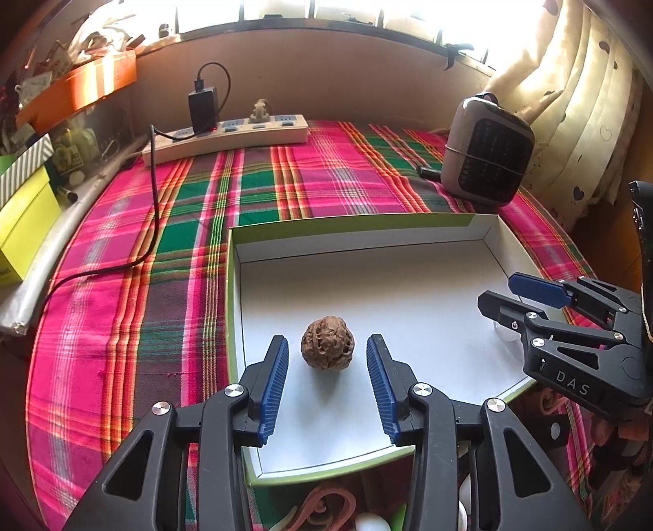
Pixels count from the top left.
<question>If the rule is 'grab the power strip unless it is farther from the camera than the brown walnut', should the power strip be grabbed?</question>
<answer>no</answer>
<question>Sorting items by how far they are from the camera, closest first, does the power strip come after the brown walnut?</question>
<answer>yes</answer>
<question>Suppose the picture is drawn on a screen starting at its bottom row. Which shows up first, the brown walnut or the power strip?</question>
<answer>the brown walnut</answer>
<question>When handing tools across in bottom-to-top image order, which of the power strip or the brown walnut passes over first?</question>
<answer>the brown walnut</answer>
